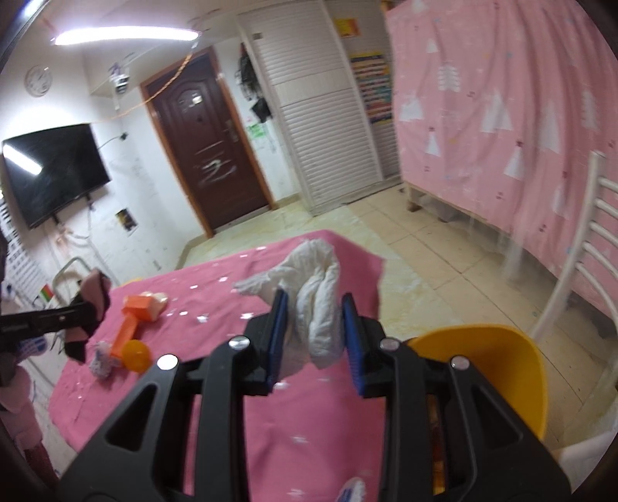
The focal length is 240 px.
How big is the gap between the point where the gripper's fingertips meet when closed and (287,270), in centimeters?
2.7

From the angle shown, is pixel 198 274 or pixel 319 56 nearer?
pixel 198 274

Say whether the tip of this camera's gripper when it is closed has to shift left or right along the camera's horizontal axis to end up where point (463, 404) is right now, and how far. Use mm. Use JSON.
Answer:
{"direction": "right", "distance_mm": 41}

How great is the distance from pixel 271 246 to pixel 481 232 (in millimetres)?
1211

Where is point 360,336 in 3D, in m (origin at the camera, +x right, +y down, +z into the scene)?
(0.017, 0.034, 0.082)

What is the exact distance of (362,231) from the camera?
174.1cm

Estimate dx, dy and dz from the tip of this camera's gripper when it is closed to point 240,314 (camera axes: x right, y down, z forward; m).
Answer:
(-0.085, 0.045, 0.128)

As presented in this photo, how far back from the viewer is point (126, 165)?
1.682m

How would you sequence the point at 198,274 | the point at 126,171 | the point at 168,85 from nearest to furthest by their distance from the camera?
the point at 198,274
the point at 126,171
the point at 168,85

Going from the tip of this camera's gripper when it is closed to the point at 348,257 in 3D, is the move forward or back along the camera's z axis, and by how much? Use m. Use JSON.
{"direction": "forward", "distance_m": 0.199}

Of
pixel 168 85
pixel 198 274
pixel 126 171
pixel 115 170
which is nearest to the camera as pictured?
pixel 198 274

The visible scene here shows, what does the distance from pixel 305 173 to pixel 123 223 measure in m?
1.628

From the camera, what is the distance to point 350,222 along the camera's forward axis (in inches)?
75.12

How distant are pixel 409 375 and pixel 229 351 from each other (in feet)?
0.194

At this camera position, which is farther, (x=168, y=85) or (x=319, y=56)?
(x=168, y=85)

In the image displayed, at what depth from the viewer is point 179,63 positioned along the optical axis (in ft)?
5.482

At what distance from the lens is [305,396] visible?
155 mm

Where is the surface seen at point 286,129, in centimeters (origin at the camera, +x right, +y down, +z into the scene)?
(-21.5, -93.4, 178.0)

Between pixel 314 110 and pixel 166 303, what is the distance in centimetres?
188.9

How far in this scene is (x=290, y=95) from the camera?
5.431 feet

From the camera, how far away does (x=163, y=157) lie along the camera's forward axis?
2113 mm

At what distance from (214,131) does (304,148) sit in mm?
1127

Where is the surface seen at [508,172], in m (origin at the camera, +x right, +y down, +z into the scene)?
(0.859, -0.312, 0.750)

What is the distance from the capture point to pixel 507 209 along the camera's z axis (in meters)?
0.802

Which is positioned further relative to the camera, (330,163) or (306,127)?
(330,163)

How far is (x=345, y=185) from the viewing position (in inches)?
84.09

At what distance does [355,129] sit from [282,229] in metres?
1.140
